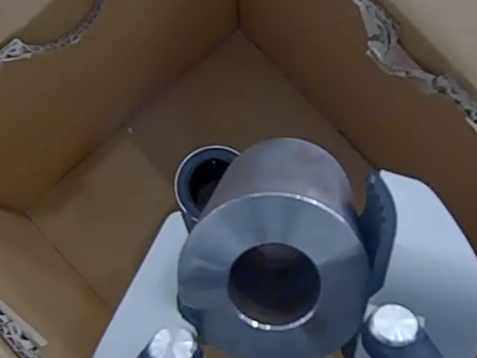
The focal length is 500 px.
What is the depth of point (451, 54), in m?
0.24
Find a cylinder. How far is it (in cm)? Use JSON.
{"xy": [272, 271], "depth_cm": 10.2}
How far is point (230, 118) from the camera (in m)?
0.38
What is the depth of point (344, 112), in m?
0.36
